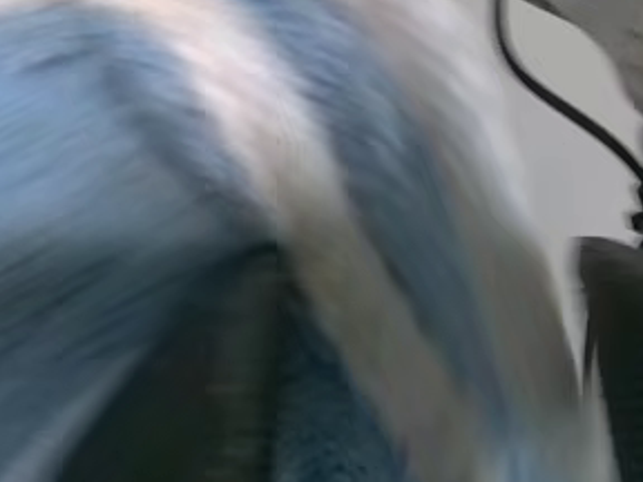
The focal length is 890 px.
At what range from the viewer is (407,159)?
0.319 feet

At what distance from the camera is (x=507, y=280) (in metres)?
0.10

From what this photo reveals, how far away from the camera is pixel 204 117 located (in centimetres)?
9.3

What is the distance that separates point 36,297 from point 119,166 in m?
0.02

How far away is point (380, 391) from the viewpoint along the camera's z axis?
96 millimetres

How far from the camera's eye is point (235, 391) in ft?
0.25

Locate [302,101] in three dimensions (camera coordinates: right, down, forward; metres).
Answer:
(-0.002, -0.015, 0.096)

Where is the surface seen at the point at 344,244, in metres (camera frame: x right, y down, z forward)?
(0.003, 0.000, 0.095)

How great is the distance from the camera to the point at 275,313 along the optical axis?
0.292 feet

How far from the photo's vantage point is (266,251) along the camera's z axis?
3.72 inches

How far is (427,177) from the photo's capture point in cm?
9.8

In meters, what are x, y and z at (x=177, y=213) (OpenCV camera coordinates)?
(-0.015, -0.003, 0.093)

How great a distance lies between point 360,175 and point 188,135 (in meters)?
0.02

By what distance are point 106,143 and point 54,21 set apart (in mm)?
13

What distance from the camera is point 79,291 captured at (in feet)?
0.29
